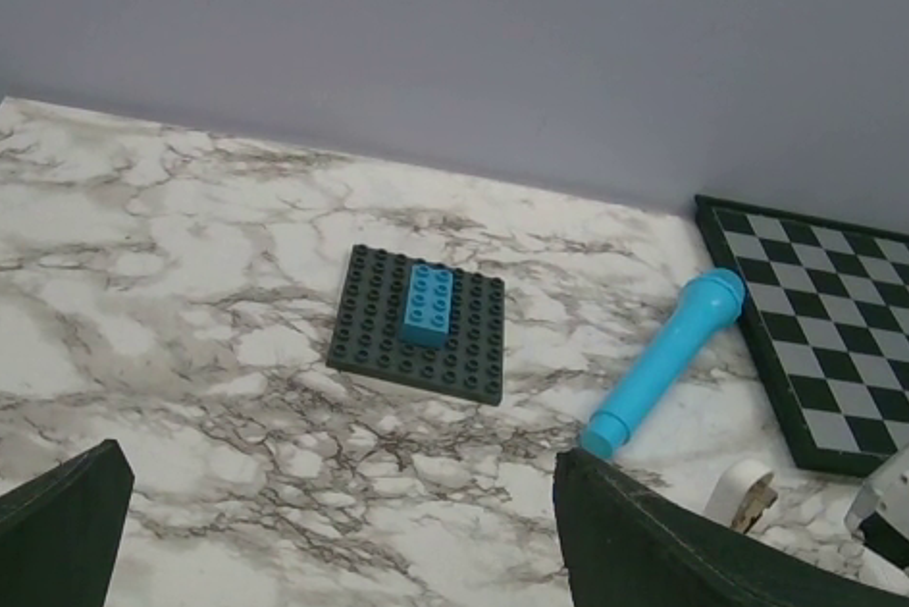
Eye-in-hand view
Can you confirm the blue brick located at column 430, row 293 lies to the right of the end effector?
Yes
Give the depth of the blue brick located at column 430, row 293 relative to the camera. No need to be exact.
56 cm
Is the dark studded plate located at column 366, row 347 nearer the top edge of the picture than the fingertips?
Yes
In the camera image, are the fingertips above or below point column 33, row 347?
Below
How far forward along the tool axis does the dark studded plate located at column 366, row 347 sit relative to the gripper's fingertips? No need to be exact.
28 cm
